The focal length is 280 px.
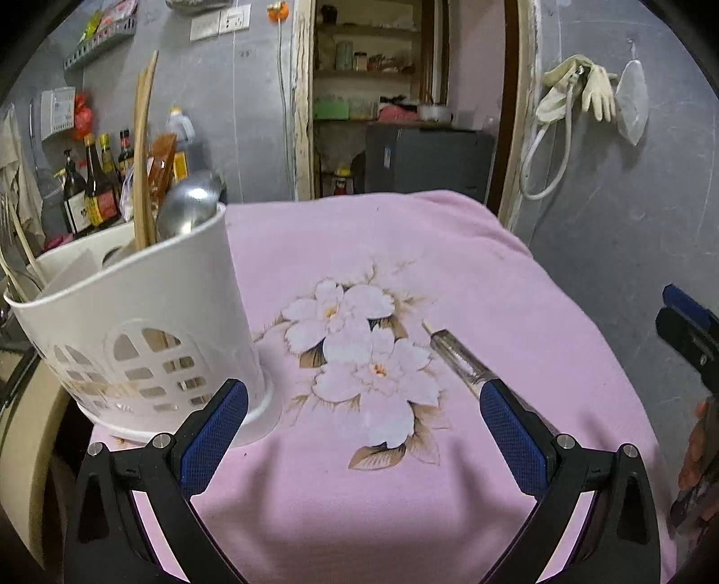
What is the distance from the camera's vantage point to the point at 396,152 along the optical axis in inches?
39.73

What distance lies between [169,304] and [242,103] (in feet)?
2.43

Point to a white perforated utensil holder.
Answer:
[148,332]

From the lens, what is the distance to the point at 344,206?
1.423 feet

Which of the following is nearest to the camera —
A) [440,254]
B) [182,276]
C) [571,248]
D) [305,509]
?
[182,276]

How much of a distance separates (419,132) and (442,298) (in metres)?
1.00

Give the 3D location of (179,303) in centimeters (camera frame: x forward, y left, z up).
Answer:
(8.8, 6.8, 0.0)

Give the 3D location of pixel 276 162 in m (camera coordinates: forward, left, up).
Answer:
(0.670, 0.236, 0.390)

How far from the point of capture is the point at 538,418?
7.4 cm

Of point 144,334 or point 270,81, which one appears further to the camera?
point 270,81

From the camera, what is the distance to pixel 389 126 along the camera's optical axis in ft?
3.38

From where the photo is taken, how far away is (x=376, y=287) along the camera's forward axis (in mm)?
273

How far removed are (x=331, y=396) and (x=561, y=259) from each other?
94.5 cm

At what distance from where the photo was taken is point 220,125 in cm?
56.2

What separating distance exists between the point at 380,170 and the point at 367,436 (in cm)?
129.4

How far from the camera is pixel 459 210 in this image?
410 mm

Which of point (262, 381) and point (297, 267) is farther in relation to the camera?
point (297, 267)

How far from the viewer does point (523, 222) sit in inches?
34.21

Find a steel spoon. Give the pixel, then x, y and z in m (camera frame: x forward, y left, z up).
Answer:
(188, 202), at (0.103, 0.079, 0.047)
